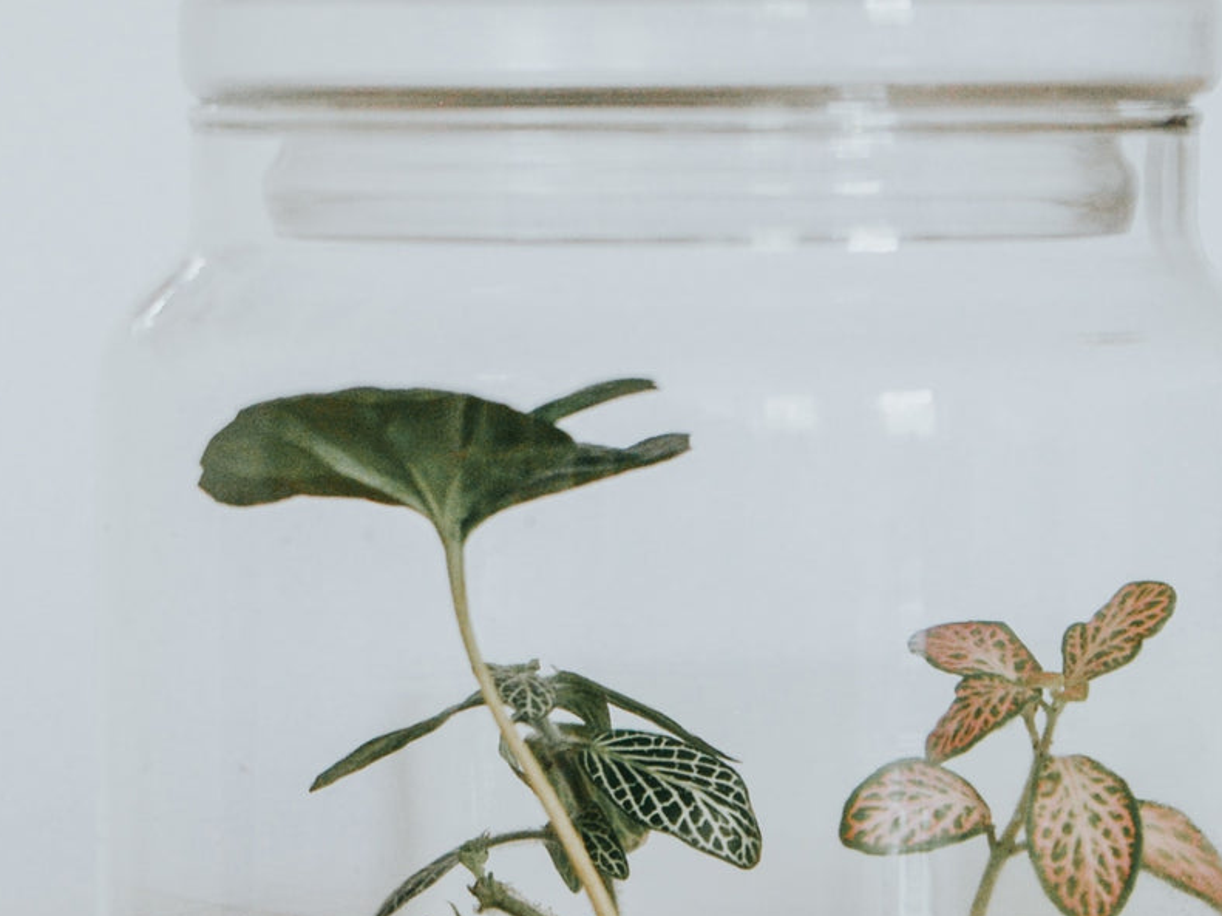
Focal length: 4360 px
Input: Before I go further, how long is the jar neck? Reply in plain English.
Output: End to end, the jar neck spans about 98 mm.
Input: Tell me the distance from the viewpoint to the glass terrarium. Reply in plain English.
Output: In this image, the depth of the glass terrarium is roughly 429 mm.
